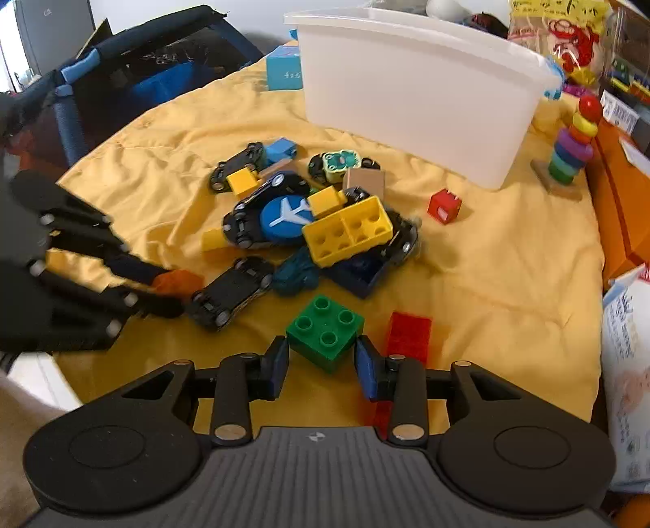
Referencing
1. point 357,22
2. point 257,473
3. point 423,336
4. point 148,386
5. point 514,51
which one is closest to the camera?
point 257,473

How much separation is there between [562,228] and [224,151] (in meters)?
0.371

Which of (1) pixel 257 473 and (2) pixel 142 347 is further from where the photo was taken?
(2) pixel 142 347

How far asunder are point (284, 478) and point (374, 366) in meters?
0.069

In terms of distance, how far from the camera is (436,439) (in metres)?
0.053

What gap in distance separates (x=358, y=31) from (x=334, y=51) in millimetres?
40

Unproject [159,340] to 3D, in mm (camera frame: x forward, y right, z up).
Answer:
(178, -109, -44)

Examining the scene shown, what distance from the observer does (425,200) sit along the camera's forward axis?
258mm

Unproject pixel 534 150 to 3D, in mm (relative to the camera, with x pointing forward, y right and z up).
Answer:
(320, 294, 170)

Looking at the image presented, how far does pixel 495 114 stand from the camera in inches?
8.06

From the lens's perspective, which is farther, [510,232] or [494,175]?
[494,175]

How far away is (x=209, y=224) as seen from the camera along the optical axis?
0.249 metres

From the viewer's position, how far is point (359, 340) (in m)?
0.135

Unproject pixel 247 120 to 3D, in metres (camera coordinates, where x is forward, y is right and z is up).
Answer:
(0.336, -0.094, 0.191)

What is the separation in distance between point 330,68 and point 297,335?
269mm

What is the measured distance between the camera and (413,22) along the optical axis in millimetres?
286

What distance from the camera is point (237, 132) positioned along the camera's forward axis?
0.324m

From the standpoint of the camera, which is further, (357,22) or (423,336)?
(357,22)

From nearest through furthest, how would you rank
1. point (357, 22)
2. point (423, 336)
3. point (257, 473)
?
point (257, 473), point (423, 336), point (357, 22)

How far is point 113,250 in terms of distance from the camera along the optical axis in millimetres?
170

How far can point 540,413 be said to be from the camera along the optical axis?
51 mm

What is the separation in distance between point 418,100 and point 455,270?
164mm

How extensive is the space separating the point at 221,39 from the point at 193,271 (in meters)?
0.849
